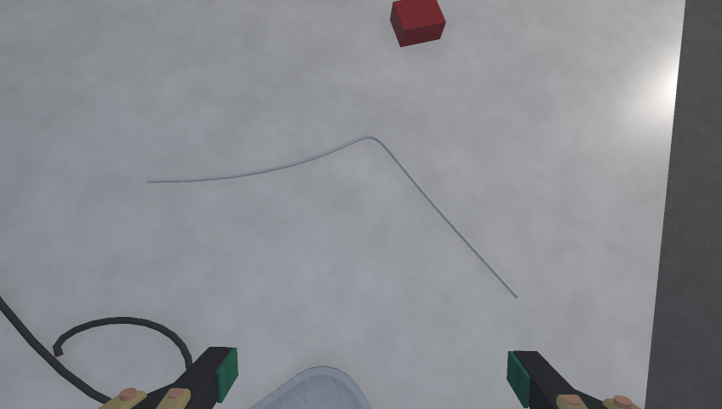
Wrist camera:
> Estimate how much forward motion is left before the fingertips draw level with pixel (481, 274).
About 0.290 metres.
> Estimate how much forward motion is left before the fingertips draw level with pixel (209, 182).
About 0.308 metres.
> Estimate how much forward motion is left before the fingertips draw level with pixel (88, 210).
About 0.282 metres.
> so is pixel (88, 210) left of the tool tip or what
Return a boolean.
true
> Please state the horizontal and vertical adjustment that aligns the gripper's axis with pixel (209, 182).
Shift 0.188 metres left and 0.048 metres up.
